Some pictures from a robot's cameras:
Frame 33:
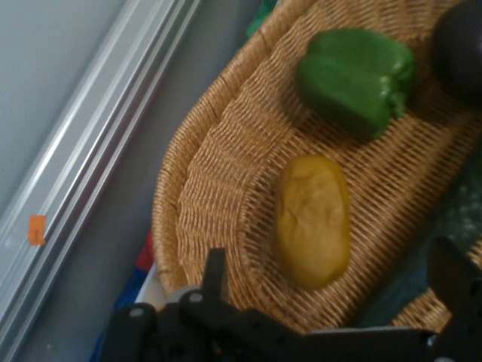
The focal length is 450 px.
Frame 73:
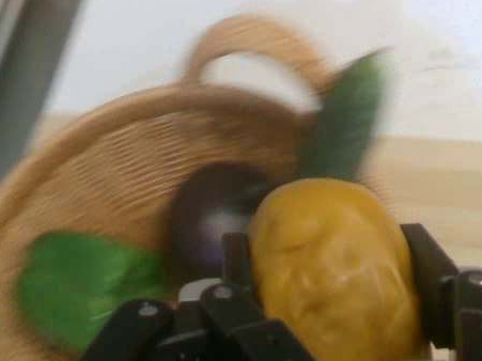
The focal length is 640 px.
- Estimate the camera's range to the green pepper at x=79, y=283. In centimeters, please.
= 37.4
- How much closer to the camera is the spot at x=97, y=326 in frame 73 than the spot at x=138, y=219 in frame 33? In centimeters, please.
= 12.1
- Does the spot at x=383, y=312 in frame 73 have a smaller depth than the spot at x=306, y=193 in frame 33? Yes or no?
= yes
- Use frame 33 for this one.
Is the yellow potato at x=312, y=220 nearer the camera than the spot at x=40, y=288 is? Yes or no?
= yes
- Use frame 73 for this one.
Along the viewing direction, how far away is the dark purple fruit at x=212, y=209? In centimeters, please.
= 36.3
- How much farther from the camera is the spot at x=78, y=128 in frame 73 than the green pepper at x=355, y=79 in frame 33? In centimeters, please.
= 7.8
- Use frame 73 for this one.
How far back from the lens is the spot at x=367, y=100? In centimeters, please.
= 30.4
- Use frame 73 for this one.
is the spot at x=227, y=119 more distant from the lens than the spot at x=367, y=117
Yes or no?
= yes
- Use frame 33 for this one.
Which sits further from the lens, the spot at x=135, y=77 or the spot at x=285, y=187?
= spot at x=135, y=77
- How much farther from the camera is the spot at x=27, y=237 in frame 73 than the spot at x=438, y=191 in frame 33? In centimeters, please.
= 6.7
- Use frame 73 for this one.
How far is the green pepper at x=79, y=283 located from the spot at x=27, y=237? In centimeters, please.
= 6.3
